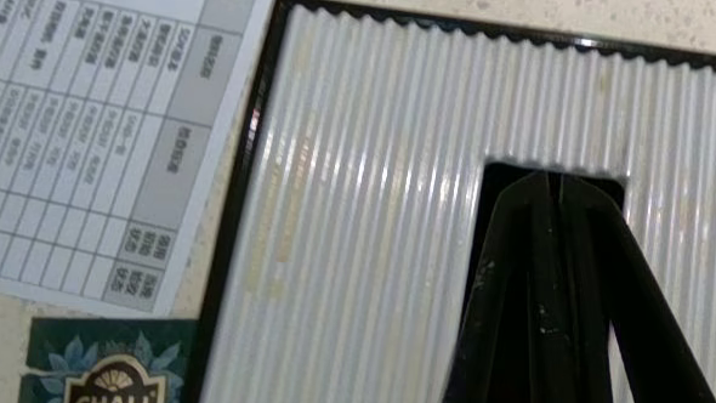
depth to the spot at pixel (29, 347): 33 centimetres
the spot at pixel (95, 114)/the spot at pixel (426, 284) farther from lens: the spot at pixel (95, 114)
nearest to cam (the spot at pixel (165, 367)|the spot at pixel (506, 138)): the spot at pixel (506, 138)
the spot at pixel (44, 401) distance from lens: 32 centimetres
